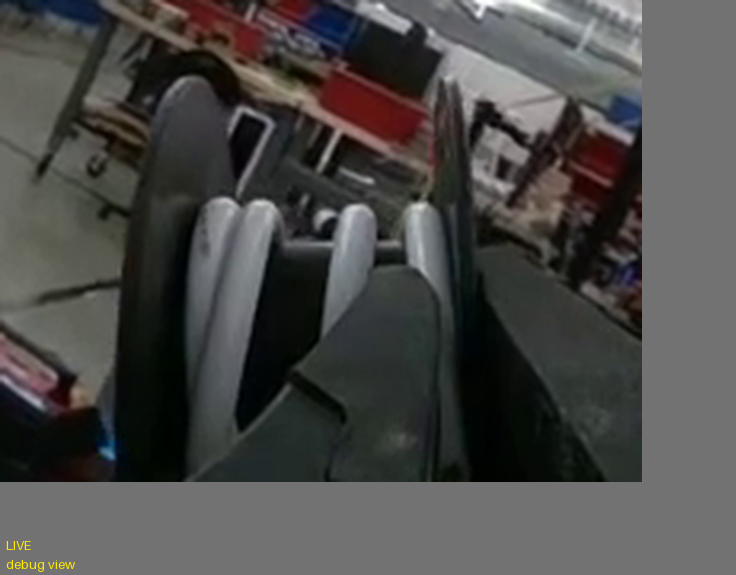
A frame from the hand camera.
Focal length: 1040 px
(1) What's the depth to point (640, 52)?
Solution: 5.18 metres
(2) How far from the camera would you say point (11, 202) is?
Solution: 5.17 metres
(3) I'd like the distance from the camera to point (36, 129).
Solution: 5.91 metres
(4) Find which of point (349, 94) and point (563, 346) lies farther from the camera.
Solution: Point (349, 94)
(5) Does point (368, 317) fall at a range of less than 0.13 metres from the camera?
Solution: Yes
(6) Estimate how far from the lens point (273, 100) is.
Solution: 5.23 metres
